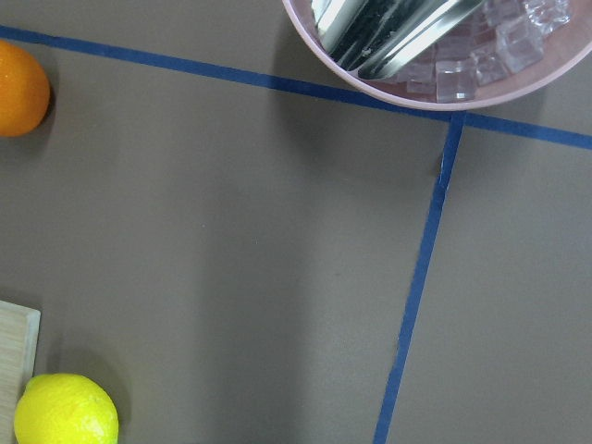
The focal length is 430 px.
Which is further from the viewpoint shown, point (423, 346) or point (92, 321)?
point (92, 321)

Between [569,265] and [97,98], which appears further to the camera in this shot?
[97,98]

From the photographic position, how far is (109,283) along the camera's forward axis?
0.365m

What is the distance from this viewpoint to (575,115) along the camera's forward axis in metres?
0.314

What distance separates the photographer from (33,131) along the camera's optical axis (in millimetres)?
362

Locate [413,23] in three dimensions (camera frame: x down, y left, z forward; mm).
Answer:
(-117, -69, 254)

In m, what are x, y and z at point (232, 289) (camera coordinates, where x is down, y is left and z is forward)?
(0.057, 0.053, 0.353)

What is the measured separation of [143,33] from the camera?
1.134 feet

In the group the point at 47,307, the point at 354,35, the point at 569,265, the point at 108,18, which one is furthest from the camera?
the point at 47,307

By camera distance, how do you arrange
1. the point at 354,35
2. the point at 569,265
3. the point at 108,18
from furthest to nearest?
1. the point at 108,18
2. the point at 569,265
3. the point at 354,35

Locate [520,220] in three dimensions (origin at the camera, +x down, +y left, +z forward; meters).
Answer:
(0.000, -0.169, 0.324)

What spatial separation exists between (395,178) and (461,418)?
0.648 ft

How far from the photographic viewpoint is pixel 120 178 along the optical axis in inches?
14.04

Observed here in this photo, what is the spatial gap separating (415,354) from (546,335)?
100 mm

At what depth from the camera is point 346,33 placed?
0.876ft

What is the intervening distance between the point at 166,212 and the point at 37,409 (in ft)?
0.584

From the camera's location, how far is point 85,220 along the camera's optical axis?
0.363 m

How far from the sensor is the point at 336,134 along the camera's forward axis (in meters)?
0.335

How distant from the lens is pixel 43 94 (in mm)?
341

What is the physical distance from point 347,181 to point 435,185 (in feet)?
0.220

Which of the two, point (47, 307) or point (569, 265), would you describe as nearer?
point (569, 265)

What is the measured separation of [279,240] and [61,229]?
0.189 meters

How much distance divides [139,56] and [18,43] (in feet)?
0.352
